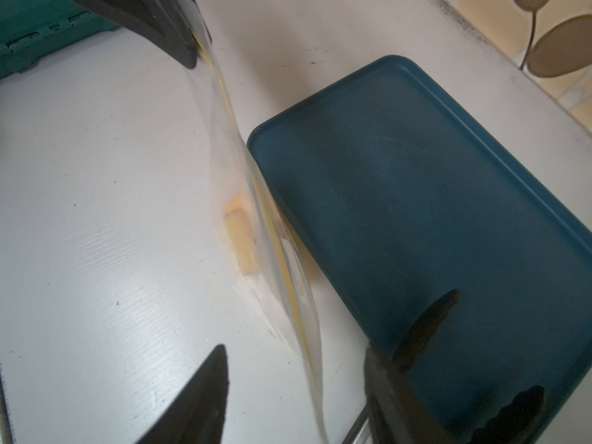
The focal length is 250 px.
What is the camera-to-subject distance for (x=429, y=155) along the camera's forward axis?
0.310 metres

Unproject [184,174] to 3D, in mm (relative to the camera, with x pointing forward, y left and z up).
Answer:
(286, 130, 52)

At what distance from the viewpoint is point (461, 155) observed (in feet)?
1.029

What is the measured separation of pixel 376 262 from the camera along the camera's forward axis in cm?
26.3

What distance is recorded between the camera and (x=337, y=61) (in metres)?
0.358

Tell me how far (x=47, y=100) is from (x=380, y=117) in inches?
16.81

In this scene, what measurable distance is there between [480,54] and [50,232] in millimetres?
615

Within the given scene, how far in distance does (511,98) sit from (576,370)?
32.3 centimetres

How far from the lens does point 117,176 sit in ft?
0.919

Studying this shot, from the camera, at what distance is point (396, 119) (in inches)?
12.79

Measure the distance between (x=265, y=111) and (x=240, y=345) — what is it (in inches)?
10.11

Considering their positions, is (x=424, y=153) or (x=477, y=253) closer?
(x=477, y=253)

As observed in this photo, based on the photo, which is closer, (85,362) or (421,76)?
(85,362)

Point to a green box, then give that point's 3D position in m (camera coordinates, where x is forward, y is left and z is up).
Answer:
(9, 35), at (0.284, 0.340, 0.205)

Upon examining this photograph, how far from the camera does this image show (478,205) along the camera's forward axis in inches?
11.52

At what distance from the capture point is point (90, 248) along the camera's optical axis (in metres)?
0.253

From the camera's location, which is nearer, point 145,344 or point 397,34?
point 145,344

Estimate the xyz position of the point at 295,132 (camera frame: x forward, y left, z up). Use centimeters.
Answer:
(30.8, 0.1, 10.5)
